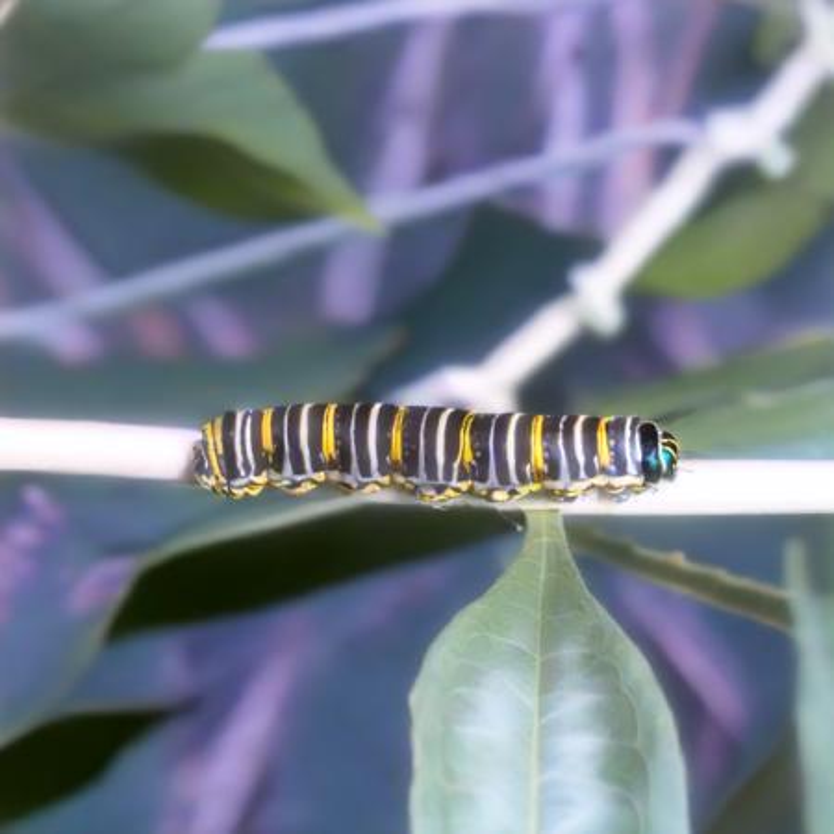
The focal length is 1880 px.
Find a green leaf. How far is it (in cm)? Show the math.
Pixel: (734, 243)
Opposite edges: (640, 290), (820, 202)
Size in pixels = √((820 − 640)² + (290 − 202)²) = 200 px
Actual size ≈ 1.9 cm
Depth = focal length × actual size ÷ size in pixels = 1880 × 1.9 ÷ 200 = 17.9 cm
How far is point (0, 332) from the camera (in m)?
0.175
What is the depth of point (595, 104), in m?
0.197
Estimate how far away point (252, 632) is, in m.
0.173
